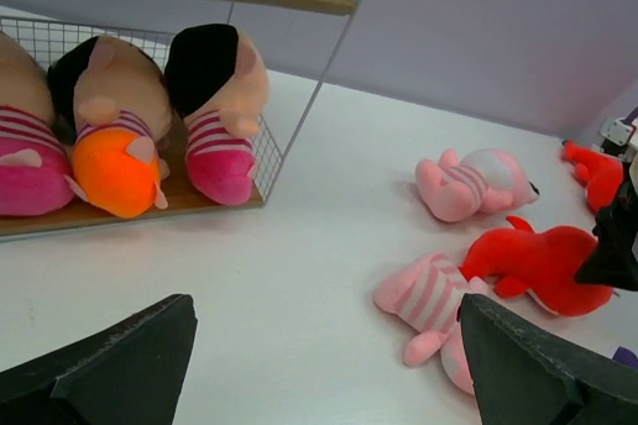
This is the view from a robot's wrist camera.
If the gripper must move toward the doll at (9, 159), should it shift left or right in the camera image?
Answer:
left
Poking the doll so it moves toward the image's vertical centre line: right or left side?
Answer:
left
